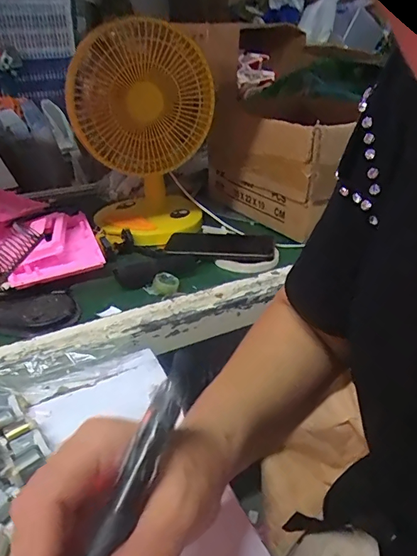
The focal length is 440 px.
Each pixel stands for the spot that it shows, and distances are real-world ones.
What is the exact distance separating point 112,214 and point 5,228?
18.1cm

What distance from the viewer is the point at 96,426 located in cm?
20.6

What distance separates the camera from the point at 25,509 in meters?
0.164

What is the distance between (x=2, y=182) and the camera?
123.1 cm

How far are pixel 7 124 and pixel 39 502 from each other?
1983 millimetres

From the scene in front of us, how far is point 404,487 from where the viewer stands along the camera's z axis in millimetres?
399

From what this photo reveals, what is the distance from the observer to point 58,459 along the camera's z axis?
0.600 ft

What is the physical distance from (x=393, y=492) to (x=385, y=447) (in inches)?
1.54

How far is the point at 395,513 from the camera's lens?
39.1 centimetres

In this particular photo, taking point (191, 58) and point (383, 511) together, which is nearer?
point (383, 511)

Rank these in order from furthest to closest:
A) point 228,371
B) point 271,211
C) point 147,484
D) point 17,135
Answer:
point 17,135 > point 271,211 > point 228,371 > point 147,484

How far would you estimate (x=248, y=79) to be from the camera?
6.591ft

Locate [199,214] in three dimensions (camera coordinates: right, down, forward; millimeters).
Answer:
(-16, -112, 788)

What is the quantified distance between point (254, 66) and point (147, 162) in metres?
1.732

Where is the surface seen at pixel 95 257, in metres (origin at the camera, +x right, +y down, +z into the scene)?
(-0.165, -0.030, 0.648)

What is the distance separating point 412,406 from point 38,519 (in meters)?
0.369

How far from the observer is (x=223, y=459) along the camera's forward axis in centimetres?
24.0

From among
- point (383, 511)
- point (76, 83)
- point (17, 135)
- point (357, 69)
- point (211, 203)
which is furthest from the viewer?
point (17, 135)

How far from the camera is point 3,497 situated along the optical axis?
32.8 centimetres

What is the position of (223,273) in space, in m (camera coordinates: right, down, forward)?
(0.022, -0.007, 0.635)

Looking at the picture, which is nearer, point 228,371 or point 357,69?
point 228,371

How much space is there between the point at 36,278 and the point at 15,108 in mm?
1564

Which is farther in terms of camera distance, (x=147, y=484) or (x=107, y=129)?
(x=107, y=129)
